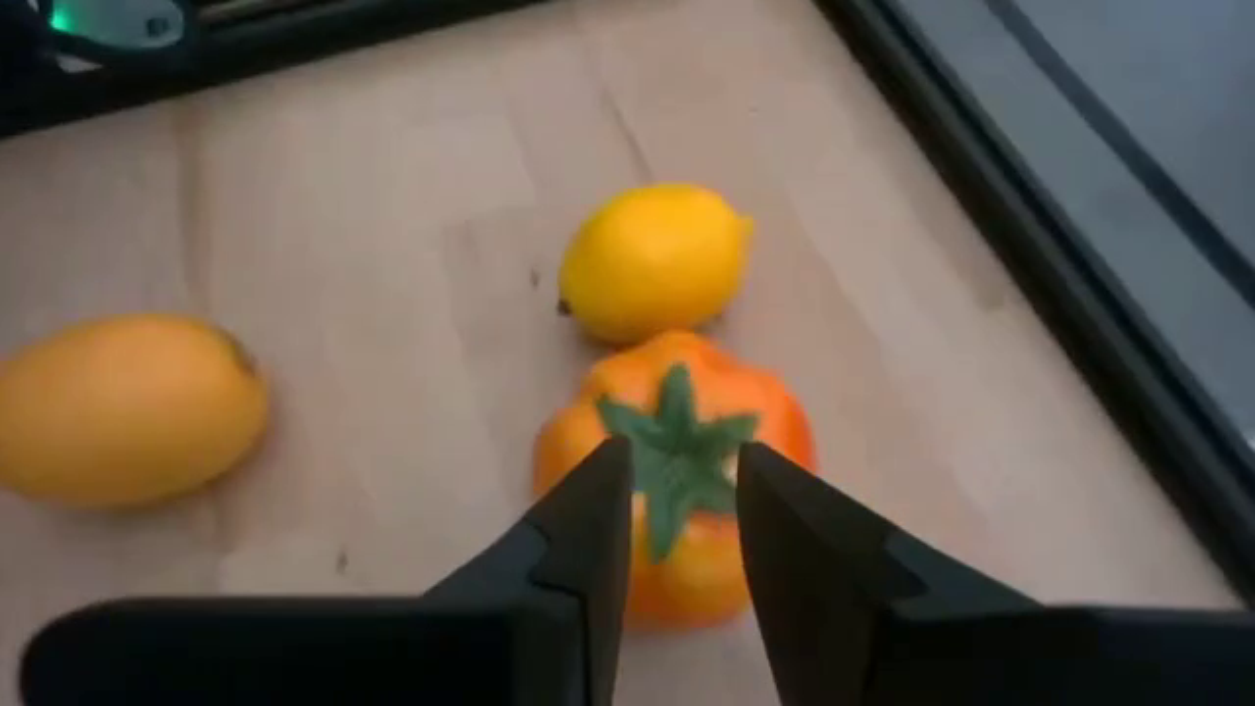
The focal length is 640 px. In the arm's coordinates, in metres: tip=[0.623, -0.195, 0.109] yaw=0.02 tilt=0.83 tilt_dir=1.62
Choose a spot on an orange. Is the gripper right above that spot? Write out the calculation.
Orange: at (675, 471)
Spot straight below the gripper: (687, 519)
Gap right in the image ≈ -0.003 m
Gap up in the image ≈ 0.011 m
Image right, in the arm's axes = (cos(yaw), sin(yaw)) = (cos(0.02), sin(0.02)) = (1.000, 0.020)
Image up, in the arm's axes = (-sin(yaw), cos(yaw)) = (-0.020, 1.000)
Move = gap right × image right + gap up × image up = -0.003 × (1.000, 0.020) + 0.011 × (-0.020, 1.000) = (-0.003, 0.011) m
Target = tip + move = (0.623, -0.195) + (-0.003, 0.011) = (0.620, -0.184) m
Length of the move = √((-0.003)² + 0.011²) = 0.011 m
Lined up (within 0.02 m)? 0.011 < 0.02, so yes
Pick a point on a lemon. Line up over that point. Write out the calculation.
Lemon: at (653, 259)
Spot straight below the gripper: (687, 519)
Gap right in the image ≈ -0.007 m
Gap up in the image ≈ 0.082 m
Image right, in the arm's axes = (cos(yaw), sin(yaw)) = (cos(0.02), sin(0.02)) = (1.000, 0.020)
Image up, in the arm's axes = (-sin(yaw), cos(yaw)) = (-0.020, 1.000)
Move = gap right × image right + gap up × image up = -0.007 × (1.000, 0.020) + 0.082 × (-0.020, 1.000) = (-0.009, 0.082) m
Target = tip + move = (0.623, -0.195) + (-0.009, 0.082) = (0.614, -0.113) m
Length of the move = √((-0.009)² + 0.082²) = 0.082 m
Lined up before the move (within 0.02 m)? 0.082 ≥ 0.02, so no
